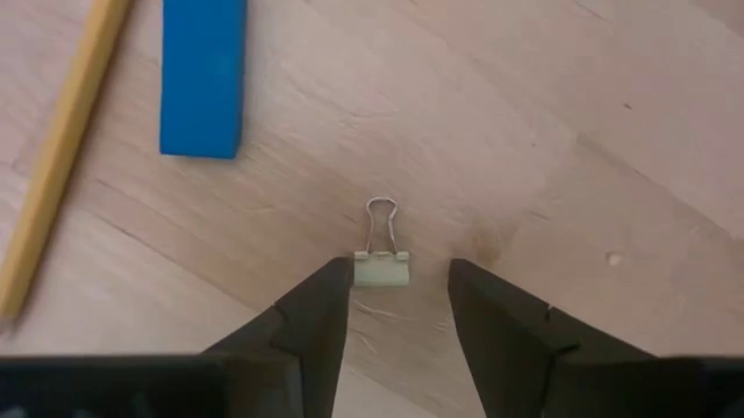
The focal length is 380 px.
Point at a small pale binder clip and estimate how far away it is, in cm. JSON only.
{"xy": [380, 266], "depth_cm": 10.8}
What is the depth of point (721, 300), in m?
0.112
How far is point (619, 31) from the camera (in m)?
0.104
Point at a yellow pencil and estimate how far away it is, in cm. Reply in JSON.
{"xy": [76, 100], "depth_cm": 10.0}
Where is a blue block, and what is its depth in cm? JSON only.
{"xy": [202, 22], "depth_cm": 9.8}
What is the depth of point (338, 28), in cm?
10.3
